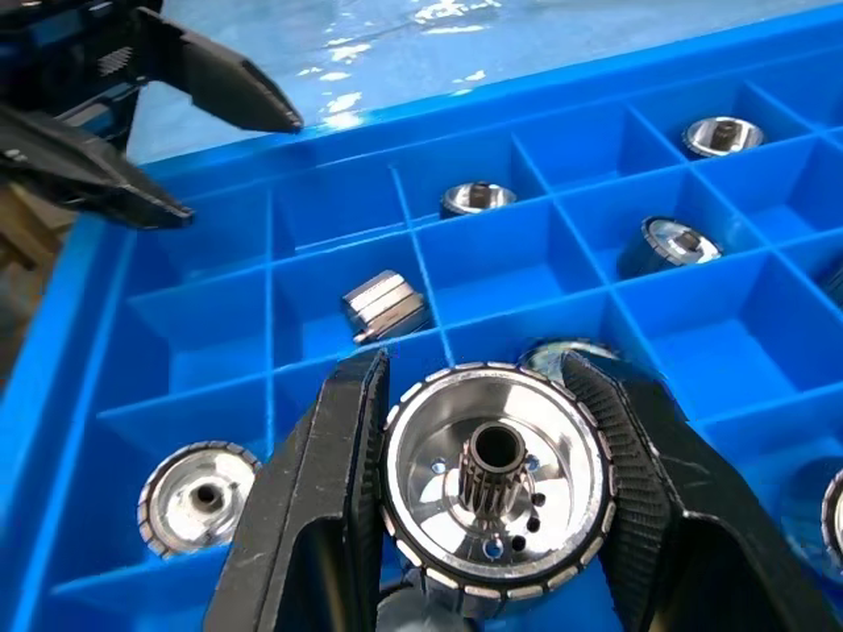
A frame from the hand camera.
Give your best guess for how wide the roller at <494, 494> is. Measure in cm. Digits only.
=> 3.4
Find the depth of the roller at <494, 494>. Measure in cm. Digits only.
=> 7.2
